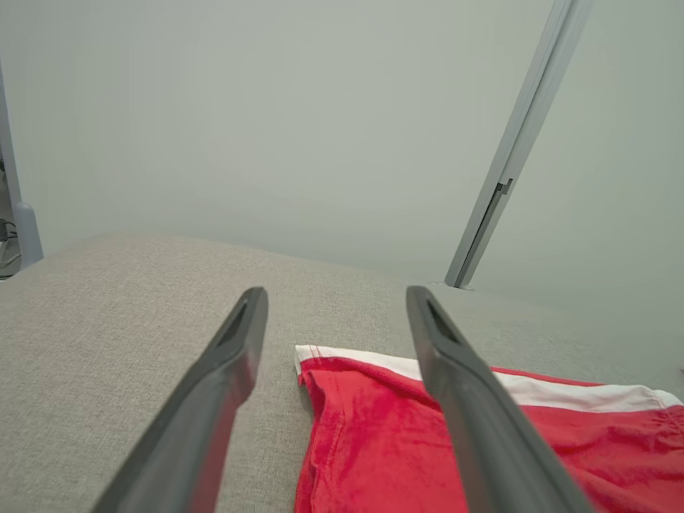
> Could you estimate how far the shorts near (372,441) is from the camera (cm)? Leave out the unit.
22.5
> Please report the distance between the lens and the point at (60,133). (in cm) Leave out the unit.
69.2
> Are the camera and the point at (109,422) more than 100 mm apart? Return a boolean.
True
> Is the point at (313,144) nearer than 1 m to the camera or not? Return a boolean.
True
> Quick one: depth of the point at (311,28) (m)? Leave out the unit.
0.615
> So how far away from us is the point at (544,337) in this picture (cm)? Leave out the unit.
42.3
